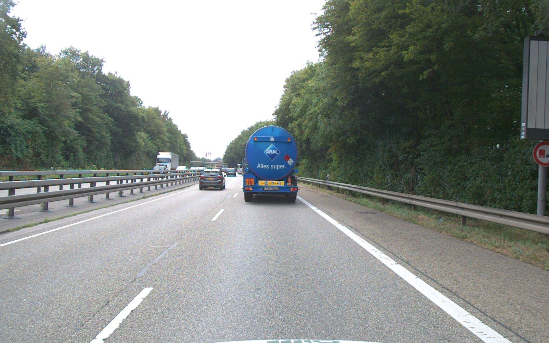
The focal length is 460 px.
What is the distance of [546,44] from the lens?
11041 mm

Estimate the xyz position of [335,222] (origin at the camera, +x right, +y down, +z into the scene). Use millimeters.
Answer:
(1682, 1522, 13783)

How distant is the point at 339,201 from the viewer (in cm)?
2301

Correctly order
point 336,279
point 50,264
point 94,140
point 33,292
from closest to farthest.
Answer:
1. point 33,292
2. point 336,279
3. point 50,264
4. point 94,140

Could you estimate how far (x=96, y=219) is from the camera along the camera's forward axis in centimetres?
1371

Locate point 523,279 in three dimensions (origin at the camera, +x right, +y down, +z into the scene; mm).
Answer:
(3550, 1538, 6688)

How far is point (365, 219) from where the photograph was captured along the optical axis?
14751mm

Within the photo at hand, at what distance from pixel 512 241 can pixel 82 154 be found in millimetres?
62777

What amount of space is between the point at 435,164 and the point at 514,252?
11.5m

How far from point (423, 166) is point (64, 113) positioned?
47.2 meters

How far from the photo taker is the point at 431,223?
521 inches

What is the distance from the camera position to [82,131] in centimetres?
6715

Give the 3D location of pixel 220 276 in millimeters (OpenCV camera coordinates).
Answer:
(-847, 1474, 6645)

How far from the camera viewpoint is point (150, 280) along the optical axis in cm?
638

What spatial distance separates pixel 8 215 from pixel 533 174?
1491 centimetres

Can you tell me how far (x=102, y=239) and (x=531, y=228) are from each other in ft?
28.8

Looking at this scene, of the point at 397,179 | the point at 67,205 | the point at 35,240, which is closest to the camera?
the point at 35,240

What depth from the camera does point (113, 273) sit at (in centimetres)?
678

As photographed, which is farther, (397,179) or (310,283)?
(397,179)

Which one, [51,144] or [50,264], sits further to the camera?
[51,144]

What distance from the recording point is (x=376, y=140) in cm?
2911

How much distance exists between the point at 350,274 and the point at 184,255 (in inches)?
121

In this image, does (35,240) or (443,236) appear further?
(443,236)
